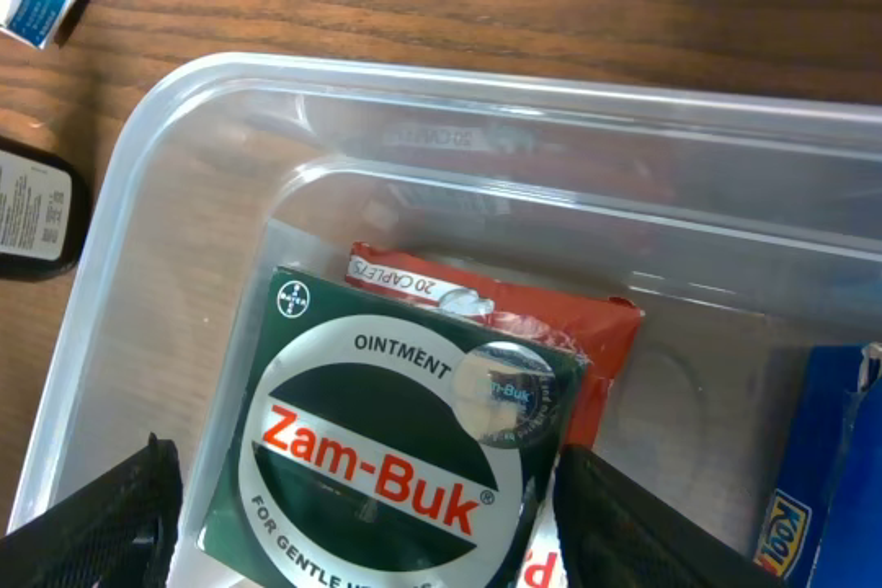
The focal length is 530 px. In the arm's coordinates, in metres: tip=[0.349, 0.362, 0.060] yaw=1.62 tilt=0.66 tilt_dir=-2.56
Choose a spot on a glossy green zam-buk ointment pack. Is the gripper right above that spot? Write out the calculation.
Glossy green zam-buk ointment pack: pixel (389, 458)
Going straight down, the gripper lands at: (370, 484)
Offset right in the image ≈ 0.004 m
Offset up in the image ≈ 0.006 m
Image right, in the arm's axes = (cos(yaw), sin(yaw)) = (cos(1.62), sin(1.62)) = (-0.049, 0.999)
Image up, in the arm's axes = (-sin(yaw), cos(yaw)) = (-0.999, -0.049)
Move = offset right × image right + offset up × image up = 0.004 × (-0.049, 0.999) + 0.006 × (-0.999, -0.049) = (-0.006, 0.004) m
Target = tip + move = (0.349, 0.362) + (-0.006, 0.004) = (0.343, 0.366) m
Length of the move = √((-0.006)² + 0.004²) = 0.007 m
Lined up (within 0.02 m)? 0.007 < 0.02, so yes
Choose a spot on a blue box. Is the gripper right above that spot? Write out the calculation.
Blue box: pixel (830, 474)
Going straight down, the gripper lands at: (370, 484)
Offset right in the image ≈ 0.083 m
Offset up in the image ≈ 0.001 m
Image right, in the arm's axes = (cos(yaw), sin(yaw)) = (cos(1.62), sin(1.62)) = (-0.049, 0.999)
Image up, in the arm's axes = (-sin(yaw), cos(yaw)) = (-0.999, -0.049)
Move = offset right × image right + offset up × image up = 0.083 × (-0.049, 0.999) + 0.001 × (-0.999, -0.049) = (-0.005, 0.083) m
Target = tip + move = (0.349, 0.362) + (-0.005, 0.083) = (0.344, 0.445) m
Length of the move = √((-0.005)² + 0.083²) = 0.083 m
Lined up (within 0.02 m)? 0.083 ≥ 0.02, so no
